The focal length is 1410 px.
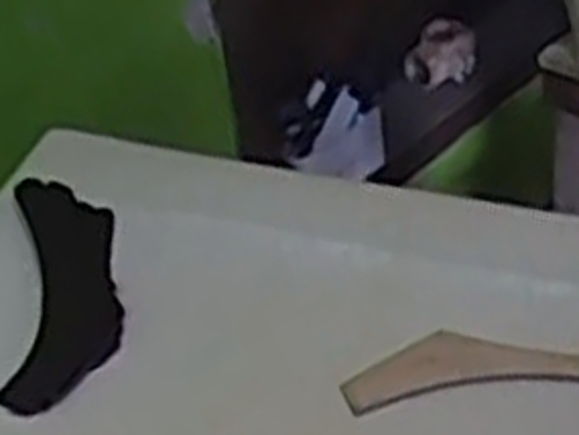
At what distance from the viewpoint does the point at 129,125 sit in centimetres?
153.6

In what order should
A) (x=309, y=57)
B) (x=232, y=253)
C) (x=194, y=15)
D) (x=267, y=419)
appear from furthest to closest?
1. (x=309, y=57)
2. (x=194, y=15)
3. (x=232, y=253)
4. (x=267, y=419)

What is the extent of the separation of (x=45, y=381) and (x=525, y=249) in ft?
0.887

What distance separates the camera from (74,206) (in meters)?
0.851

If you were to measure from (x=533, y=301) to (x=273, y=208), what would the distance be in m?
0.170

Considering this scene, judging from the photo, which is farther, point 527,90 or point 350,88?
point 527,90

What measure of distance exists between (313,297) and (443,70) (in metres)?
0.982

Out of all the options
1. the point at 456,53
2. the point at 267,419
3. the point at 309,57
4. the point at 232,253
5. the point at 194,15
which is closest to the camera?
the point at 267,419

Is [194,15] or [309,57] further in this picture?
[309,57]

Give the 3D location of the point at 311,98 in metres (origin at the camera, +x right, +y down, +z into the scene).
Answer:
(0.025, -0.131, 1.552)

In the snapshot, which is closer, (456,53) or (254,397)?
(254,397)

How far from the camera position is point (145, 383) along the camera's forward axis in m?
0.760

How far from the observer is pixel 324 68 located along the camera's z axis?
5.069 feet

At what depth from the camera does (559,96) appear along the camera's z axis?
43.35 inches

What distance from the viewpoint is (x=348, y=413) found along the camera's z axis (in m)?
0.728

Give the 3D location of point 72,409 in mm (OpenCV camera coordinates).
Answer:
(-115, 101, 749)

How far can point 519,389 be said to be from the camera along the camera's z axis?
718 mm

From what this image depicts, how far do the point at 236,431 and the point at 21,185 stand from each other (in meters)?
0.232

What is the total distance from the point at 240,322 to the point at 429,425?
0.124m

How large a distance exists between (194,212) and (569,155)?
500mm

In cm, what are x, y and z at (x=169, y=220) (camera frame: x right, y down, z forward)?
(-7.1, 0.2, 83.4)

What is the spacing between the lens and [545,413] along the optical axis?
2.314 feet

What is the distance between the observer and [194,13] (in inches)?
51.59
